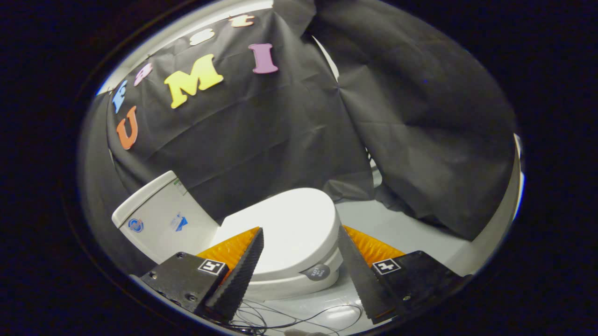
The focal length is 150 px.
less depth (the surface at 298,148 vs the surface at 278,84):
the surface at 278,84
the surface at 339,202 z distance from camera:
112.6 cm
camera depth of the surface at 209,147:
83.9 cm
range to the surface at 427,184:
46.1 cm
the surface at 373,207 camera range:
89.7 cm
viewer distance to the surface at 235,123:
83.4 cm
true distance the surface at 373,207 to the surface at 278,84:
112.1 cm
